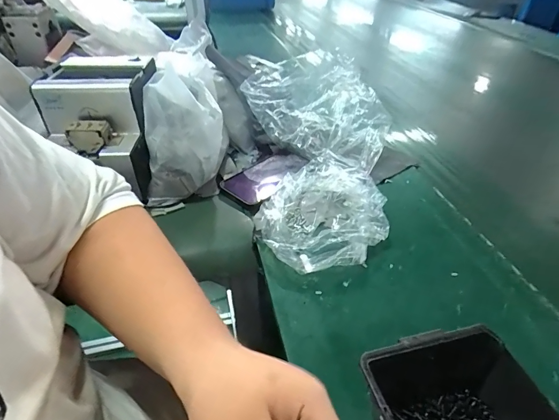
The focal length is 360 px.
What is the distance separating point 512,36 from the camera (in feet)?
4.969

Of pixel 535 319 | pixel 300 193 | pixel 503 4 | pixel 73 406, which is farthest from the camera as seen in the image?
pixel 503 4

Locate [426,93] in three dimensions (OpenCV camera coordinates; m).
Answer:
(0.378, -0.299, 0.913)

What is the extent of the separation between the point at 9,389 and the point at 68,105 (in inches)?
14.62

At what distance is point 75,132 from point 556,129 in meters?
1.297

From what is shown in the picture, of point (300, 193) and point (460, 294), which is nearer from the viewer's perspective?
point (460, 294)

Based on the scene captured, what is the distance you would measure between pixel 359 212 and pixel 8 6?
25.28 inches

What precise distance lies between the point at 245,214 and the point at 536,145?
1.101m

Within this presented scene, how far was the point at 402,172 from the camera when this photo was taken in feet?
1.901

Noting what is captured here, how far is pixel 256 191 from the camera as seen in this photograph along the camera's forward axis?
2.238 feet

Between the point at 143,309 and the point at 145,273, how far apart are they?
34mm

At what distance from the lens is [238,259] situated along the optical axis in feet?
1.463

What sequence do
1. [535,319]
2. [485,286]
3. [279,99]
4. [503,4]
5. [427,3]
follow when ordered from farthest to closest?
[503,4] → [427,3] → [279,99] → [485,286] → [535,319]

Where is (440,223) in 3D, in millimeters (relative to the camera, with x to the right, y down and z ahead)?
(222, 18, 488)

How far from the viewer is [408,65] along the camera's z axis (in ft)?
3.829

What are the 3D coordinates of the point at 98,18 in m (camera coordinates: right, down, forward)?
(-0.307, -0.325, 0.603)

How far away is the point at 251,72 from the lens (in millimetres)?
626

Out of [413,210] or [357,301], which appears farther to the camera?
[413,210]

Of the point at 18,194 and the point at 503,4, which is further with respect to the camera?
the point at 503,4

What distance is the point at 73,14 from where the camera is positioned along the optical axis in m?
0.616

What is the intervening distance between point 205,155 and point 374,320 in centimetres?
31.2

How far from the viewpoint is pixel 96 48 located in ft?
2.023

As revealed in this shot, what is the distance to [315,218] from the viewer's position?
18.72 inches
